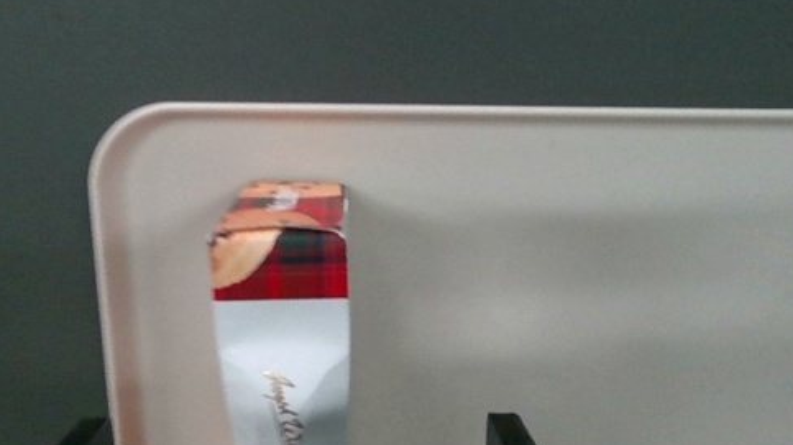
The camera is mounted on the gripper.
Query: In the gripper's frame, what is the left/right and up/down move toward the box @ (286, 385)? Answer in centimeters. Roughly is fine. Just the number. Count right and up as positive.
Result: 0, 1
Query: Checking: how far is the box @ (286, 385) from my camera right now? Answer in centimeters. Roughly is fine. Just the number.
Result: 16
